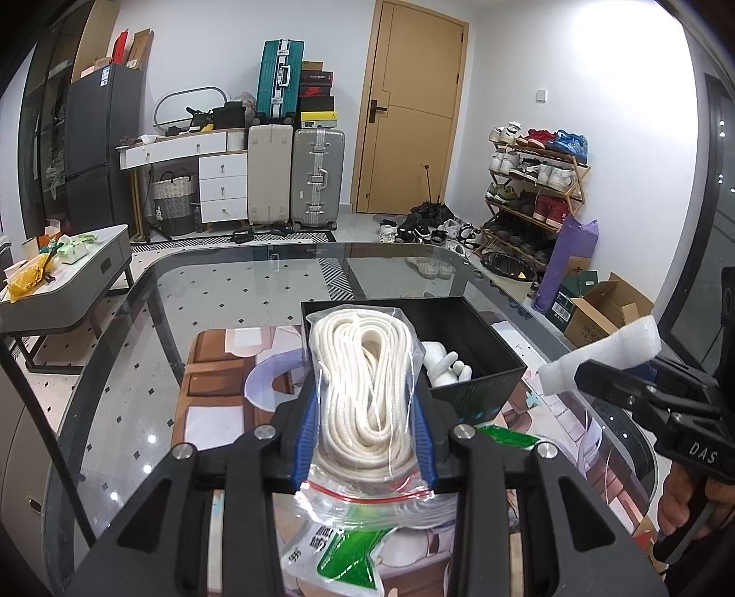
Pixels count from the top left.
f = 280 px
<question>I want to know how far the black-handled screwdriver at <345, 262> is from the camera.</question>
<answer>I'd need a view that shows the black-handled screwdriver, and this one doesn't.</answer>
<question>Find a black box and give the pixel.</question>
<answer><486, 363></answer>
